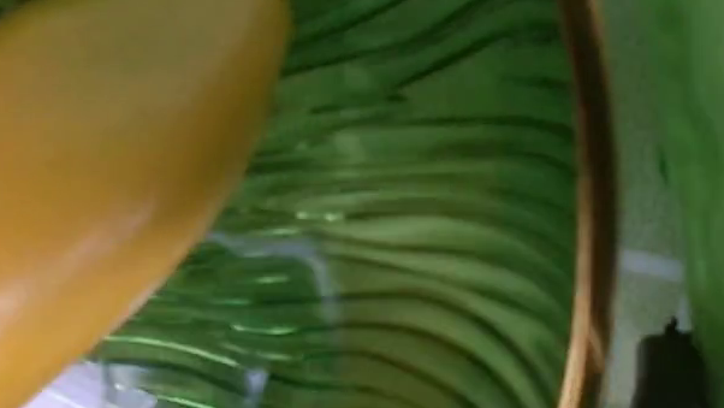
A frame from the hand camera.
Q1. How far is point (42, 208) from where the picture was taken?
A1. approx. 4.5 in

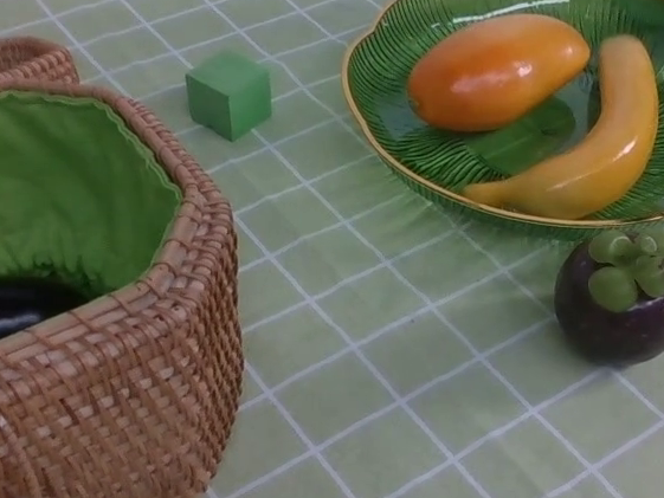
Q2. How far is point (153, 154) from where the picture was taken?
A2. approx. 17.2 in

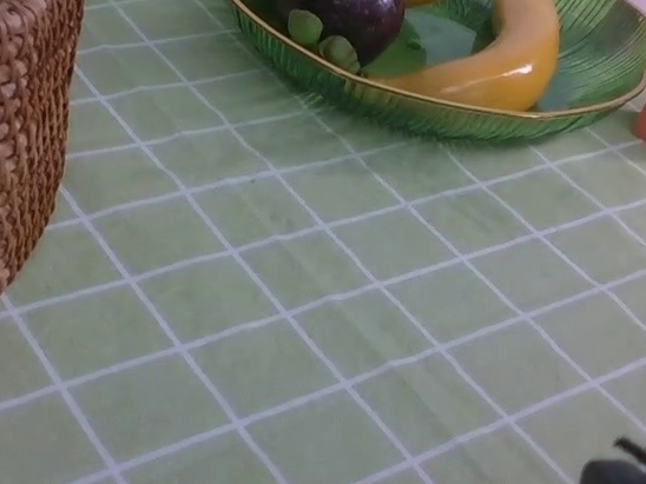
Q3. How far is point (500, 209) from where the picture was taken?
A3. approx. 20.7 in

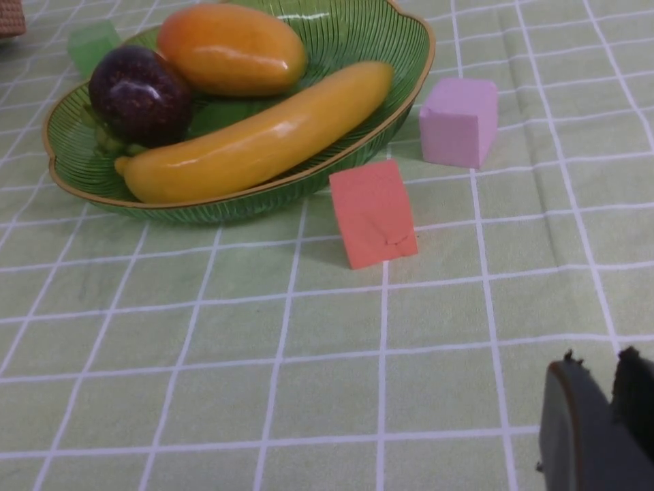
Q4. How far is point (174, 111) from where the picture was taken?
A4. approx. 15.0 in

